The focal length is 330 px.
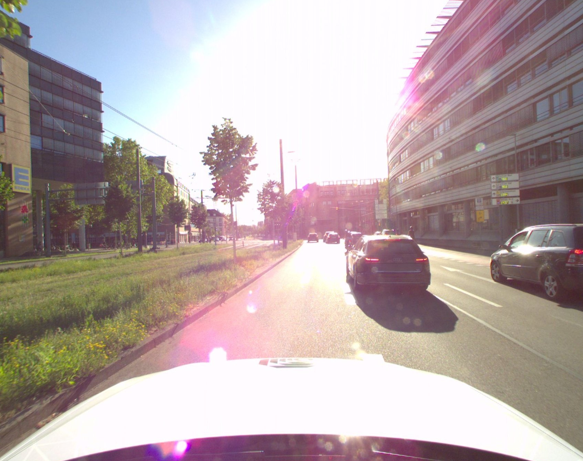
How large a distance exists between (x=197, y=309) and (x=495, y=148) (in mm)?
32020

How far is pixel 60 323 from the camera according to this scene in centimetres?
576

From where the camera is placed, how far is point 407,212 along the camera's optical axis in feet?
176

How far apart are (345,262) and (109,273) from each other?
11.7 m

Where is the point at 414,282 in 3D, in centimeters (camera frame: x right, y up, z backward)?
(274, -117, -762)

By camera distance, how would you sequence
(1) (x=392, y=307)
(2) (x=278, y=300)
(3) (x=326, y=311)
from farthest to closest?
1. (2) (x=278, y=300)
2. (1) (x=392, y=307)
3. (3) (x=326, y=311)

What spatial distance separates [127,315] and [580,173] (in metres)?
27.1

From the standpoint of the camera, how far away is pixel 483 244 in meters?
30.2

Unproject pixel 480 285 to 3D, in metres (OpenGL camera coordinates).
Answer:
(5.19, -1.49, -9.39)

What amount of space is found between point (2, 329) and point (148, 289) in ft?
10.7

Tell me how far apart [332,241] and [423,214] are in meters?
13.4

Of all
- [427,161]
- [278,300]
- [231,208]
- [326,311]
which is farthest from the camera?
[427,161]

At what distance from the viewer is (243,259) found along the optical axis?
57.1ft

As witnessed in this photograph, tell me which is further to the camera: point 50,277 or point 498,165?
point 498,165

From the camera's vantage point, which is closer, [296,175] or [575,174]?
[575,174]

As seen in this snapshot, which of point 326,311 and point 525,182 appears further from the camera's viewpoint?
point 525,182

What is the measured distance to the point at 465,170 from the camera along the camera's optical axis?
35.0m

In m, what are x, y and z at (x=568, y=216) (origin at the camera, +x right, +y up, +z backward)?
(19.06, 0.97, -23.68)

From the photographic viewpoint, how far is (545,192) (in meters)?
26.4

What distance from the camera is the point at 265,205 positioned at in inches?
994

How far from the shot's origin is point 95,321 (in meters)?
5.51

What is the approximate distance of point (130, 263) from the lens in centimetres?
2196

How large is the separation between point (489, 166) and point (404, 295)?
93.1ft
